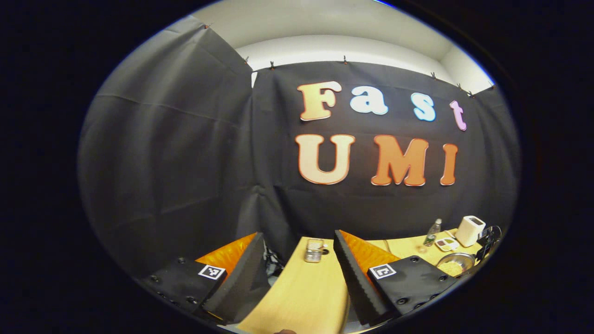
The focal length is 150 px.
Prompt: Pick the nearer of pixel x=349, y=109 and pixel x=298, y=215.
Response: pixel x=349, y=109

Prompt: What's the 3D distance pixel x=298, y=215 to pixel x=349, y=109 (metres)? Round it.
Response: 0.78 meters

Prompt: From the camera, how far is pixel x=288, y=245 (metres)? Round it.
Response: 1.02 meters

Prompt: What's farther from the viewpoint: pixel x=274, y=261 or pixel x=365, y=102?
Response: pixel x=274, y=261

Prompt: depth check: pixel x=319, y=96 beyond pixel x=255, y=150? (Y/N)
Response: N

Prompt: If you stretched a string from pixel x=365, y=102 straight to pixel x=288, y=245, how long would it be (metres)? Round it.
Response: 1.25 meters

